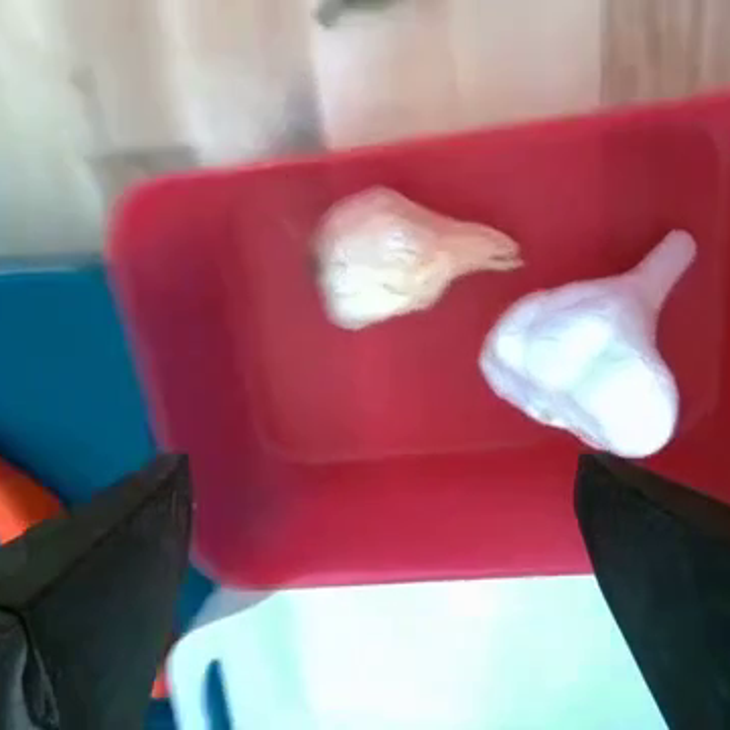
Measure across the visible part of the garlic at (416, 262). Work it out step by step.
Real span ≈ 3.4 cm
Edges: (396, 194), (429, 304)
Apparent span = √((429 - 396)² + (304 - 194)²) = 115 px
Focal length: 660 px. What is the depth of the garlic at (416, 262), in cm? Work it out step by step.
Distance from the camera = focal length · real span / apparent span = 660 · 3.4 / 115 = 19.5 cm
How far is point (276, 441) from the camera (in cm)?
25.8
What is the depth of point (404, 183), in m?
0.217
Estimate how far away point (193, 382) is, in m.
0.209
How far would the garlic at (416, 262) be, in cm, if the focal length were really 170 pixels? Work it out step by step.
Distance from the camera = focal length · real span / apparent span = 170 · 3.4 / 115 = 5.0 cm
